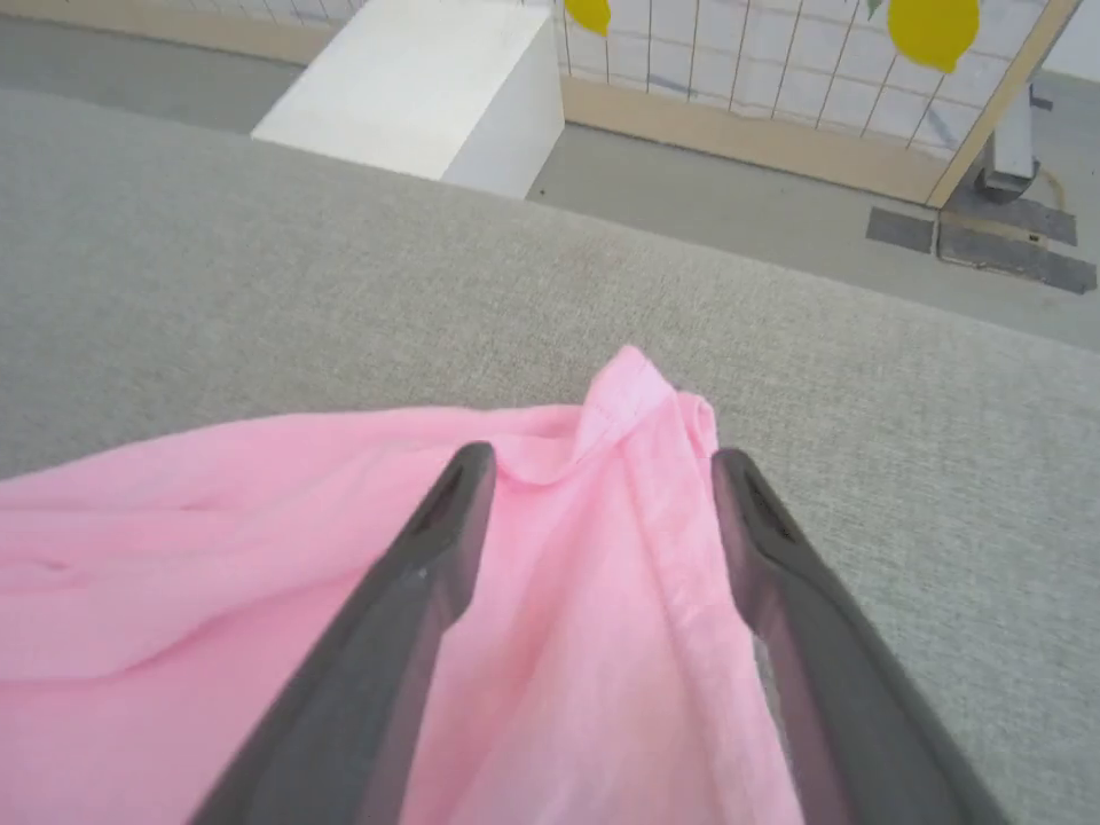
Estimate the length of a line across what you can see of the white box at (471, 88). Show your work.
Real size ~ 27.8 cm
Opposite edges: (319, 55), (562, 109)
Apparent size = sqrt((562 - 319)**2 + (109 - 55)**2) = 249 px
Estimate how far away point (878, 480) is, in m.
0.158
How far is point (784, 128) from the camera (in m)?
0.630
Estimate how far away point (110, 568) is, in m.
0.133
